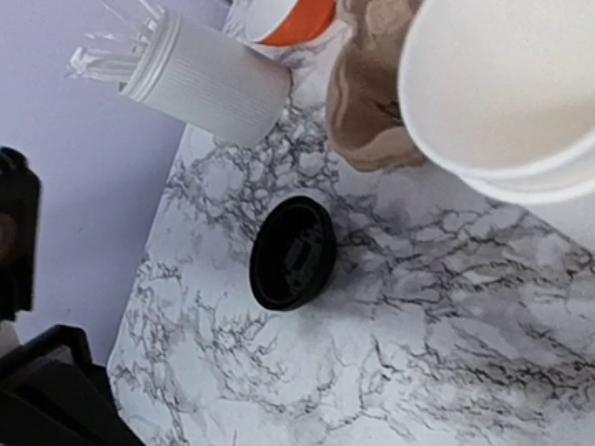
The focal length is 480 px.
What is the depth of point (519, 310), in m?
0.204
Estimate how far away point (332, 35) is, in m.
0.423
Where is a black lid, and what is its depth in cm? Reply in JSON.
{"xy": [295, 244], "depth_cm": 37.6}
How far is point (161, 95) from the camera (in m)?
0.435
